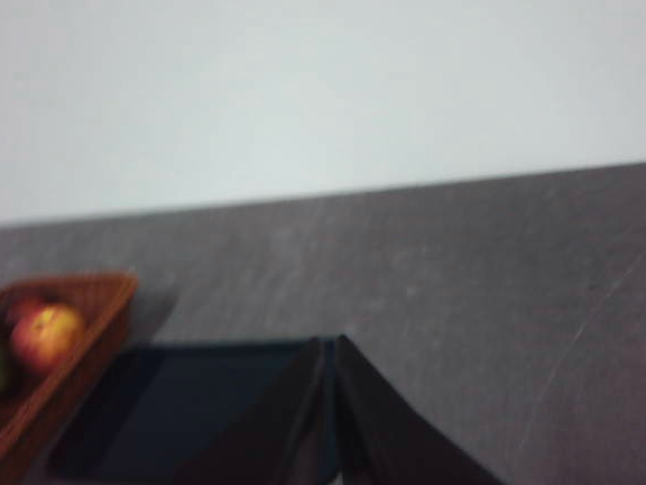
Operator: In the actual world, the black tray located at 182,408 is how far from the surface at 325,239 in centimetres? Answer in JSON.
Robot: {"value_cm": 30.4}
Operator: is the surface at 176,255 closer than 200 centimeters to the camera
Answer in JSON.
Robot: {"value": true}
Operator: From where the camera sits, does the black tray located at 182,408 lie nearer than the surface at 191,115? Answer in JSON.
Robot: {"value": true}
Operator: Calculate the distance from the surface at 259,271 to the surface at 376,320. Answer in centimetres. Answer in JSON.
Robot: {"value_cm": 19.5}
Operator: Camera distance of the surface at 325,239 in centimetres? Answer in JSON.
Robot: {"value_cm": 70.6}
